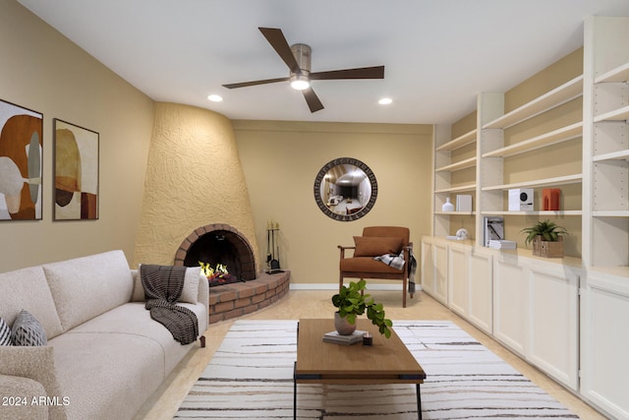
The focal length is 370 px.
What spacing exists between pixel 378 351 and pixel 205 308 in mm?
1662

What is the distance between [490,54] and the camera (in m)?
3.05

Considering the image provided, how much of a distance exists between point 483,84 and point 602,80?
1.47 meters

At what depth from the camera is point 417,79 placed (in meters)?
3.65

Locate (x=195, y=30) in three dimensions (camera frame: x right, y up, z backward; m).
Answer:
(-0.89, 1.33, -2.71)

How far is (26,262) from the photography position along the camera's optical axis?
2553 mm

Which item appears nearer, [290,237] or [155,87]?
[155,87]

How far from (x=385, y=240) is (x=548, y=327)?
7.85 ft

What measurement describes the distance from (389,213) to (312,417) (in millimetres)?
3916

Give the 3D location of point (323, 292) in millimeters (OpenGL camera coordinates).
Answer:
(137, -1210, -5359)

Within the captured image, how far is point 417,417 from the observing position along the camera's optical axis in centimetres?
207

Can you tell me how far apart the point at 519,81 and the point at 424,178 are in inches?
87.2

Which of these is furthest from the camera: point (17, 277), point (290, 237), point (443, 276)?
point (290, 237)

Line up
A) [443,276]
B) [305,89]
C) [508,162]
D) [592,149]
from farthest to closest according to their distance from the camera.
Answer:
[443,276]
[508,162]
[305,89]
[592,149]

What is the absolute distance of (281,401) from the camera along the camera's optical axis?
7.33 feet

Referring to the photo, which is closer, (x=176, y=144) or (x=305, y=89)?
(x=305, y=89)

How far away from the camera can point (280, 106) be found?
4.72 metres

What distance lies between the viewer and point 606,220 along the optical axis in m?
2.39

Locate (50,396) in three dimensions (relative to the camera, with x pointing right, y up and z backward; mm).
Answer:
(-874, -619, -1212)

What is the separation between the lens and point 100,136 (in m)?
3.44

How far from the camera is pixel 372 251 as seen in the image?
4.83 meters

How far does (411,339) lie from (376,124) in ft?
10.9

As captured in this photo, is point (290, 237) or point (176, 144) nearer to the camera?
point (176, 144)
